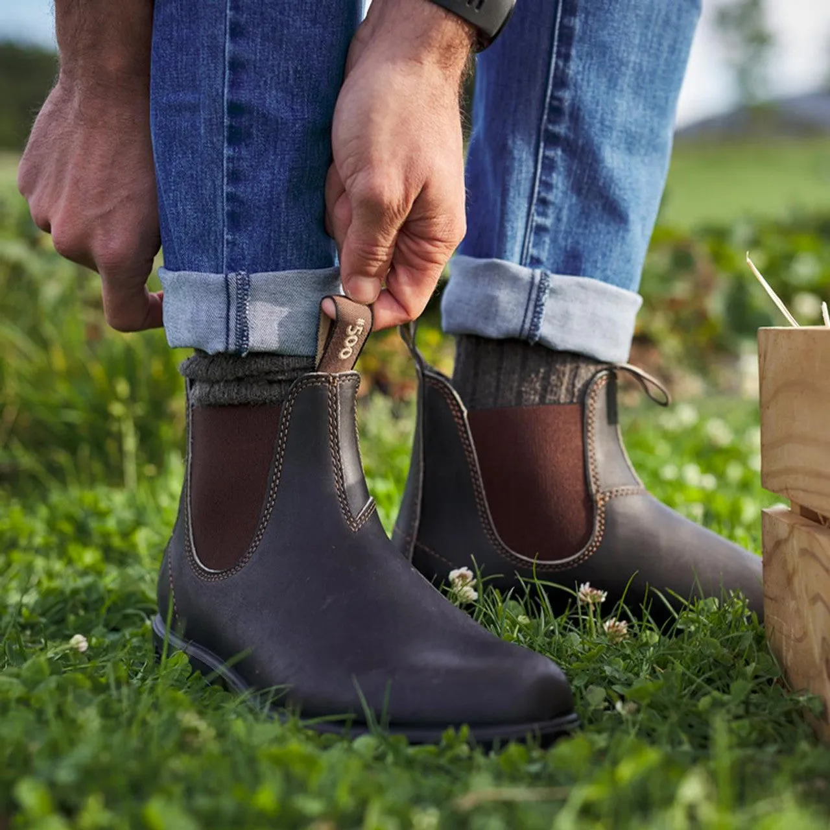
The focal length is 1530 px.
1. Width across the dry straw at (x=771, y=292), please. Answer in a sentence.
The width across the dry straw at (x=771, y=292) works out to 3 mm.
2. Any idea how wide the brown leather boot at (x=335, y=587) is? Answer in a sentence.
Width-wise, the brown leather boot at (x=335, y=587) comes in at 127 mm.
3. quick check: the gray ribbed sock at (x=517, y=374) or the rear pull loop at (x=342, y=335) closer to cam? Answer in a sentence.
Of the gray ribbed sock at (x=517, y=374) and the rear pull loop at (x=342, y=335), the one in front from the camera's view is the rear pull loop.
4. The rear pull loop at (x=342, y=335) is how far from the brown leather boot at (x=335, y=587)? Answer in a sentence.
The brown leather boot at (x=335, y=587) and the rear pull loop at (x=342, y=335) sit about 151 mm from each other.
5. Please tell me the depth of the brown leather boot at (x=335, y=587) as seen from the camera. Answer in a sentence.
From the viewpoint of this photo, the brown leather boot at (x=335, y=587) is 894 mm away.
